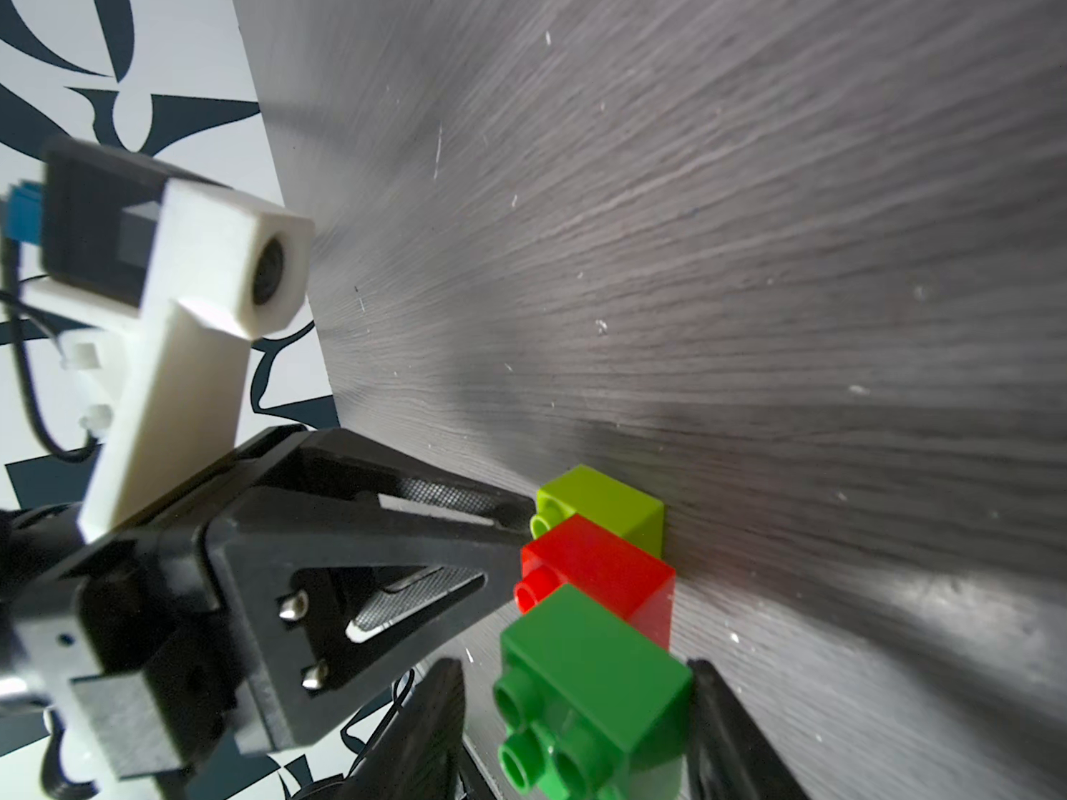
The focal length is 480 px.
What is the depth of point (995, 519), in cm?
7.2
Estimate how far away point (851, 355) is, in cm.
8.3
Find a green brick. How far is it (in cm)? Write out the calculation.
Position in the image: (590, 680)
Endpoints: (498, 708), (690, 708)
Size in the image = 690 − 498 = 192 px
True size ≈ 3.5 cm
Distance = focal length × true size / size in the image = 480 × 3.5 / 192 = 8.8 cm
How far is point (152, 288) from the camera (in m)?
0.112
